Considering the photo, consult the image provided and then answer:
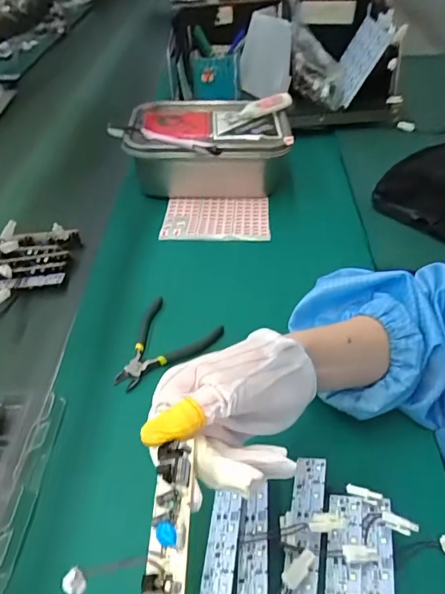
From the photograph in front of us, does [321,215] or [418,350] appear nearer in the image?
[418,350]

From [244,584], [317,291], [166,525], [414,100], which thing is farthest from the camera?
[414,100]

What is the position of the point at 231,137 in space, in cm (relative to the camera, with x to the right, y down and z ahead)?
(1.2, -23.0, 65.1)

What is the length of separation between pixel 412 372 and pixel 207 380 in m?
0.190

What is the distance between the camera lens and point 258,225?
63.4cm

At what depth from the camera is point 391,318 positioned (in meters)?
0.382

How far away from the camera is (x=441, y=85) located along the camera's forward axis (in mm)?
943

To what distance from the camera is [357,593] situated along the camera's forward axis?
29.4cm

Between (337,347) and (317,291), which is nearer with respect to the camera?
(337,347)

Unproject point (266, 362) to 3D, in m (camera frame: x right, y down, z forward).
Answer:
(0.028, 0.042, 0.282)

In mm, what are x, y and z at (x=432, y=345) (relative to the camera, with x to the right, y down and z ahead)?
(175, 40, 373)

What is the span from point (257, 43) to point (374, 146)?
0.260 metres

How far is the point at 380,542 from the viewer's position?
1.056 feet

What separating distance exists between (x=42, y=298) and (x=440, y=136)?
0.691 m

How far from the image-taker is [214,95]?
2.787ft

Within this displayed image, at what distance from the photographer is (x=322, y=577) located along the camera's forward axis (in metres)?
0.298

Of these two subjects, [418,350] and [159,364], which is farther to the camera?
[159,364]

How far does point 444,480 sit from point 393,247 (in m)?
0.357

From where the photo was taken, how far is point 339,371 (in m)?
0.345

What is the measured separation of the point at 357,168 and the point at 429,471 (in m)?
0.517

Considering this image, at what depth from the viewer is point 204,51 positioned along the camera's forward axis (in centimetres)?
82.5

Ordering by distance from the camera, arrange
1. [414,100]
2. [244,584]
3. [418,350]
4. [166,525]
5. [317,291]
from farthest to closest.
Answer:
[414,100]
[317,291]
[418,350]
[244,584]
[166,525]

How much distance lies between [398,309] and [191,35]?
2.252 feet
